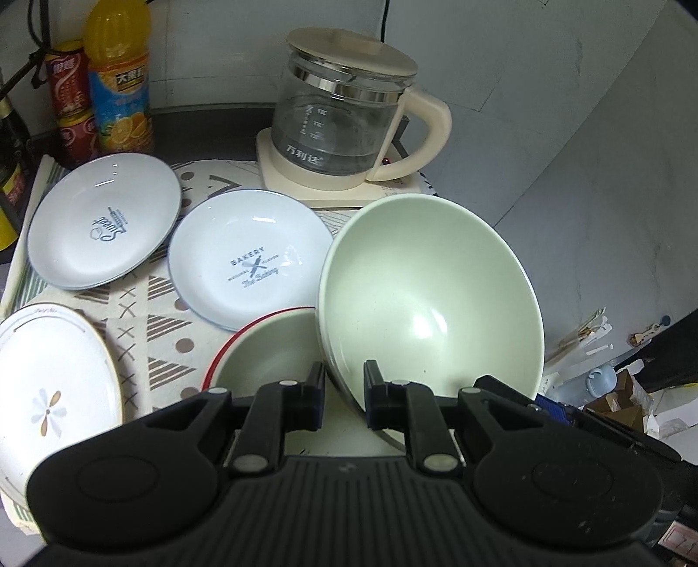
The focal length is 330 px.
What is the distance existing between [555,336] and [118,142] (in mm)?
1167

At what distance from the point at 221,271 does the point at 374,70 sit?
0.262 m

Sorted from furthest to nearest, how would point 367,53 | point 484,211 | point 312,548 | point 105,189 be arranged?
point 484,211 > point 105,189 > point 367,53 > point 312,548

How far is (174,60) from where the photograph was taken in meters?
0.323

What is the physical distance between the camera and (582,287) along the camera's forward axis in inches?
30.45

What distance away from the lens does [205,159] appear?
39.9 cm

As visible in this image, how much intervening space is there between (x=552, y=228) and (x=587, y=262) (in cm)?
15.9

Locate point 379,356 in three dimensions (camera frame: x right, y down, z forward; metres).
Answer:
(0.021, 0.042, 0.209)

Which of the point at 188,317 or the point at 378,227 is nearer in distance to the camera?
the point at 378,227

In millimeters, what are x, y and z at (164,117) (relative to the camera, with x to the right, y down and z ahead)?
(-275, -262, 379)

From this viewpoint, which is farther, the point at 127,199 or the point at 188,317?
the point at 127,199

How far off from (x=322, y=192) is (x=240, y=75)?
23.5 centimetres

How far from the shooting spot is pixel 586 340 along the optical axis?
0.571m

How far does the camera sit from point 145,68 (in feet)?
0.872

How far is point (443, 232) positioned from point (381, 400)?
0.447 ft

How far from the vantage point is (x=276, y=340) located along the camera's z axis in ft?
0.759

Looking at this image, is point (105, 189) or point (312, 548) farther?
point (105, 189)

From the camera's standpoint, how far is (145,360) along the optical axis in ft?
0.855

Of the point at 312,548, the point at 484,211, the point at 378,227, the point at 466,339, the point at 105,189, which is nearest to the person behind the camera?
the point at 312,548

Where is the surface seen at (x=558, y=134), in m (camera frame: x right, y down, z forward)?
(0.588, -0.439, 0.689)

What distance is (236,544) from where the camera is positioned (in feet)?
0.122

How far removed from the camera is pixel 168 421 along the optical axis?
7.4 cm

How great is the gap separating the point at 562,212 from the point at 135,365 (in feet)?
3.465
